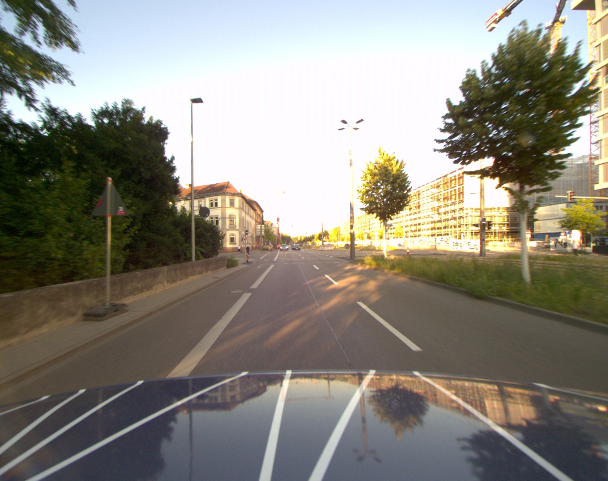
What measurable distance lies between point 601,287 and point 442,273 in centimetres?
361

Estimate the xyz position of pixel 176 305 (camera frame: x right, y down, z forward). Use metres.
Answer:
(-3.68, 1.86, 6.86)

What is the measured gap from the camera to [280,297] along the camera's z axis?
8013mm

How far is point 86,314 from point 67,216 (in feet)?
9.45

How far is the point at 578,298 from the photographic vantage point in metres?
5.75

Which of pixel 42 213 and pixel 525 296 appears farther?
pixel 525 296

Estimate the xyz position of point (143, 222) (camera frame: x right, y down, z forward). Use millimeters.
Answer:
(-6217, -676, 9202)

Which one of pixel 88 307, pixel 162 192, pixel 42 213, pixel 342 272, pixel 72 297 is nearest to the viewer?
pixel 72 297

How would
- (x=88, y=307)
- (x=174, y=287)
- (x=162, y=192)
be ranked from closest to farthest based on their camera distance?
(x=88, y=307)
(x=174, y=287)
(x=162, y=192)

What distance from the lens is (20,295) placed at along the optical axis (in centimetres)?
536

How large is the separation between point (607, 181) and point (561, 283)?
141 ft

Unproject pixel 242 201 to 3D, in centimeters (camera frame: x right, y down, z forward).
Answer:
(-1329, -834, 5244)

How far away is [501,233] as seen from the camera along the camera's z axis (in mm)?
65387

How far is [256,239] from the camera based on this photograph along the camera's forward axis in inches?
2990

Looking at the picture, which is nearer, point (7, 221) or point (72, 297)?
point (72, 297)

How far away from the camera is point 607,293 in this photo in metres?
6.65

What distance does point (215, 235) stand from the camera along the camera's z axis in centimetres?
1623

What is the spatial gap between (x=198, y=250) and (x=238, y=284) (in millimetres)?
4549

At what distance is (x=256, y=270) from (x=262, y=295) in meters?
8.77

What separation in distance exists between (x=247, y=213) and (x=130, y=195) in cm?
5295

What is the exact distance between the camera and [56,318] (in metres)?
4.20

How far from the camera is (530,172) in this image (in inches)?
264

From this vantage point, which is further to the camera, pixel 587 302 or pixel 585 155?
pixel 585 155
